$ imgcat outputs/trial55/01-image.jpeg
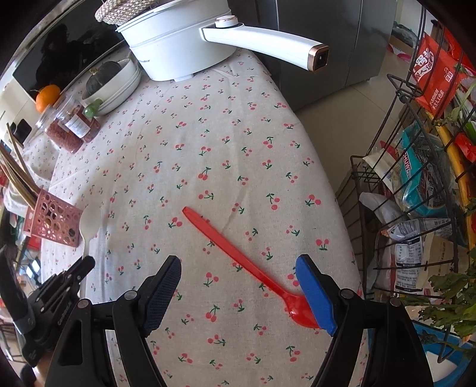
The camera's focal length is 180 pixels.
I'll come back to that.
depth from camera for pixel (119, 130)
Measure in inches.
10.9 in
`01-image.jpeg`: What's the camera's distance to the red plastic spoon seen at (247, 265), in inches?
6.6 in
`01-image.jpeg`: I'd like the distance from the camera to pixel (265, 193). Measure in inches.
7.5 in
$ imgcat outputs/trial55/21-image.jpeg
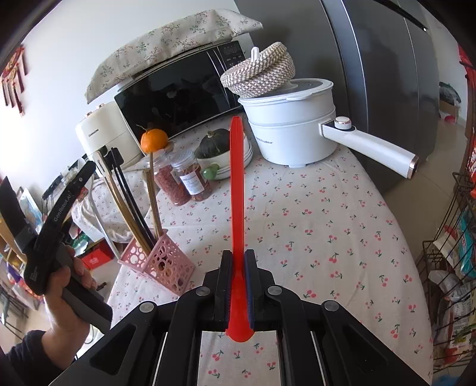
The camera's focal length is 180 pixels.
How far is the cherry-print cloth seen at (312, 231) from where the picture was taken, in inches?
11.3 in
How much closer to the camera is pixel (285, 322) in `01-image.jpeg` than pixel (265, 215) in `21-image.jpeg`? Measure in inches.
8.1 in
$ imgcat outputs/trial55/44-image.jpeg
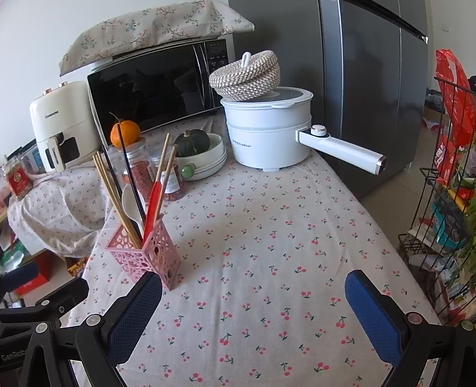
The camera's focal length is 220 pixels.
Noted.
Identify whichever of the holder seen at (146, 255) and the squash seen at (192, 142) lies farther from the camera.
The squash
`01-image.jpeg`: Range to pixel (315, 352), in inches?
4.8 in
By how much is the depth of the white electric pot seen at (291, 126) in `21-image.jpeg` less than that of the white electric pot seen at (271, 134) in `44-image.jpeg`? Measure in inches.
5.8 in
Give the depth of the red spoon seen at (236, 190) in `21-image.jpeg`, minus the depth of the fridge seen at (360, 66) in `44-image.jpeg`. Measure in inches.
-15.4 in
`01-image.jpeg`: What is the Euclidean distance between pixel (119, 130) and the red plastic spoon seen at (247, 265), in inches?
13.2 in
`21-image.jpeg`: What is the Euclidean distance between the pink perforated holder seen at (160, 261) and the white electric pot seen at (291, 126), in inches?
13.4 in
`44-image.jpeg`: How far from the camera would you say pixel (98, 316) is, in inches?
2.6 in
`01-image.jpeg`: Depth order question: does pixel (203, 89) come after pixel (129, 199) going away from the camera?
Yep
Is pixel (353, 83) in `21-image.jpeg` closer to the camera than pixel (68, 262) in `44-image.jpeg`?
Yep
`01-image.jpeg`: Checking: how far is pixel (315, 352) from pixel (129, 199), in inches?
11.2 in
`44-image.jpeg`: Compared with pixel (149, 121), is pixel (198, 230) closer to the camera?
Yep
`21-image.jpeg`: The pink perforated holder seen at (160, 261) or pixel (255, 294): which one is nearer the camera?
Pixel (255, 294)
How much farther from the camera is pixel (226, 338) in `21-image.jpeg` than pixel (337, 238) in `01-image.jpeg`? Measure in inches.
1.7 in
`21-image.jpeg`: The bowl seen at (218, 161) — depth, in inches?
16.9 in
